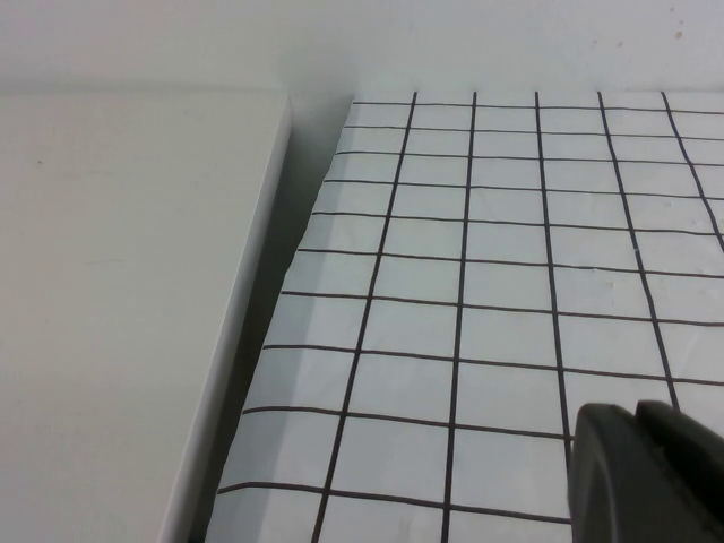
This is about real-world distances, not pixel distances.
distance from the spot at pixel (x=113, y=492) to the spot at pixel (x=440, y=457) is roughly 0.129 metres
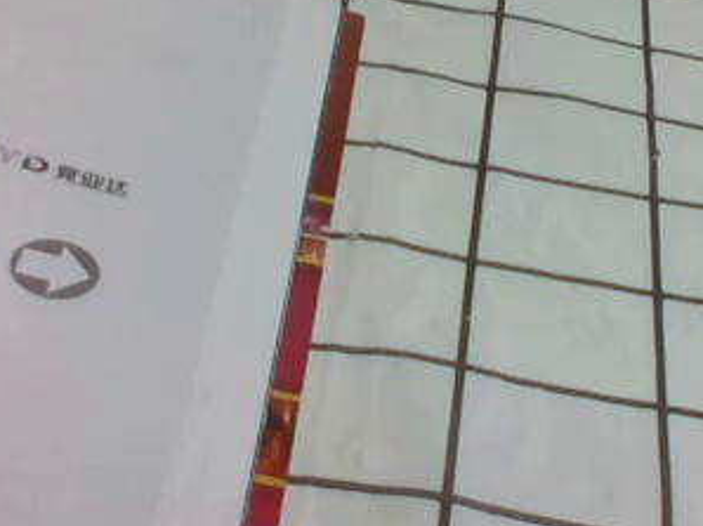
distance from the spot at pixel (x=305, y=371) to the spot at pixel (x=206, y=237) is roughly 0.040 metres
